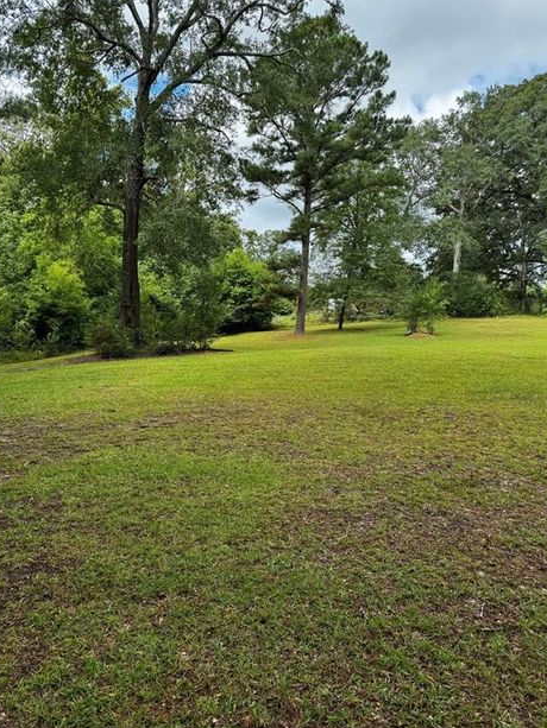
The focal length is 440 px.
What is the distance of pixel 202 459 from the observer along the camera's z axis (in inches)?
123

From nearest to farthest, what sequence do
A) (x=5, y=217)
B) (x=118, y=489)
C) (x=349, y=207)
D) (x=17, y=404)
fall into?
(x=118, y=489) → (x=17, y=404) → (x=5, y=217) → (x=349, y=207)

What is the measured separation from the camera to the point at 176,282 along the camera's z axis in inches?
602

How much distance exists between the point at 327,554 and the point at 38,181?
449 inches

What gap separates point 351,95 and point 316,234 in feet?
16.4

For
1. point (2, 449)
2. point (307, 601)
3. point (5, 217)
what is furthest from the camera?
point (5, 217)

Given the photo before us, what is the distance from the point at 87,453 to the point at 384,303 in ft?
55.6

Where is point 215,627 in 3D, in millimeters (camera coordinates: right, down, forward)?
(-200, 917, 1533)

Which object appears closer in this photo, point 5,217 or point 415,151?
point 5,217

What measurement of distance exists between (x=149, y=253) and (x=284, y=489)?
1004 centimetres

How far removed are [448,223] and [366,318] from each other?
26.0 feet

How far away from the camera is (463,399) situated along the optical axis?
480cm

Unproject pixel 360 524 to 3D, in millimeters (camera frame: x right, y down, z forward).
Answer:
(437, 803, 2217)

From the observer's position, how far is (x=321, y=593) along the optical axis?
1.71 metres

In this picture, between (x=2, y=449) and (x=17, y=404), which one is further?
(x=17, y=404)

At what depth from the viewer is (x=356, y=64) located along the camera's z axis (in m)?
15.5

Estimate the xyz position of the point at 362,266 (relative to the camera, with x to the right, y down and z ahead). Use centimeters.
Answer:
(362, -398, 1824)

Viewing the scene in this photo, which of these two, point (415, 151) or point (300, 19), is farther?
point (415, 151)

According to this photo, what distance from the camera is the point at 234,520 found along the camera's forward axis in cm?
224

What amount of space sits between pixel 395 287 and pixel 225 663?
1821cm

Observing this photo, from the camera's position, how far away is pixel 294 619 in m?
1.57

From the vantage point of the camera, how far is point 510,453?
3.21 meters

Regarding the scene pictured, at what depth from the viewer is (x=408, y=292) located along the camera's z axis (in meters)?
16.9
